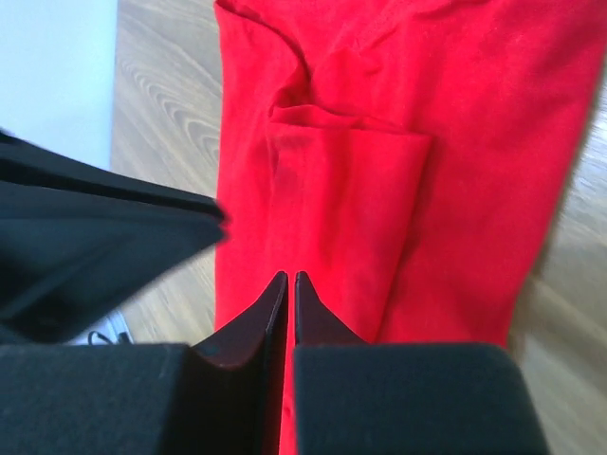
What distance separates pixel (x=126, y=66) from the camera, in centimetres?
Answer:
47.4 cm
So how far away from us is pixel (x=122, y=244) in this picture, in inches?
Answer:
5.2 in
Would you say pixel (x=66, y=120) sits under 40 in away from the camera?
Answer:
yes
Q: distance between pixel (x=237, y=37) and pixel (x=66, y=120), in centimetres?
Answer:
44.0 cm
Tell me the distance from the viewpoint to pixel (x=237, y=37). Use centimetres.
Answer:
24.1 cm
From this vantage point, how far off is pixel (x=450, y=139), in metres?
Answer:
0.150 m
